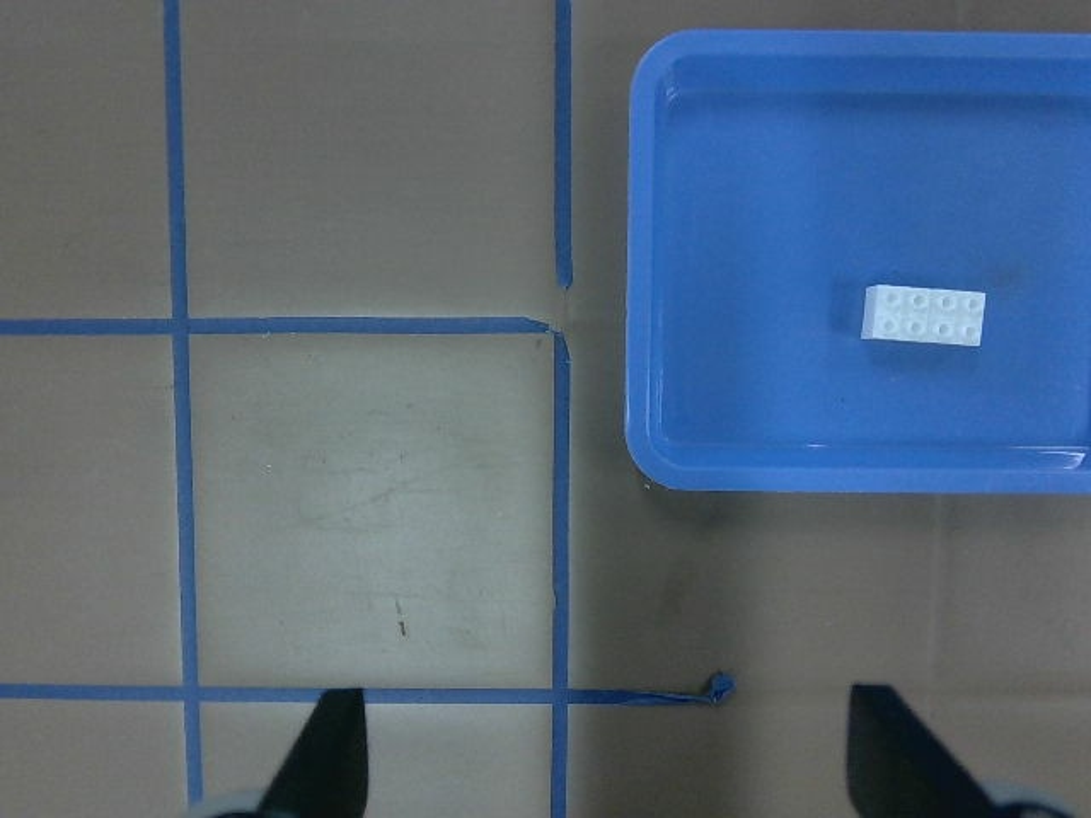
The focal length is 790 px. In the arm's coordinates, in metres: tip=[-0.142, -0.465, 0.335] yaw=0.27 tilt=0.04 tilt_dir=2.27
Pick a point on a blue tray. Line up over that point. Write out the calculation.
Blue tray: at (812, 166)
Where the gripper would land: (578, 463)
Gap right in the picture: about 0.145 m
Gap up in the picture: about 0.183 m
Picture right, in the arm's axes = (cos(yaw), sin(yaw)) = (cos(0.27), sin(0.27)) = (0.964, 0.267)
Picture up, in the arm's axes = (-sin(yaw), cos(yaw)) = (-0.267, 0.964)
Move = gap right * picture right + gap up * picture up = 0.145 * (0.964, 0.267) + 0.183 * (-0.267, 0.964) = (0.091, 0.215) m
New position = tip + move = (-0.142, -0.465) + (0.091, 0.215) = (-0.051, -0.250) m
Distance to move = sqrt(0.091^2 + 0.215^2) = 0.233 m
Lined up already (within 0.02 m)? 0.233 >= 0.02, so no
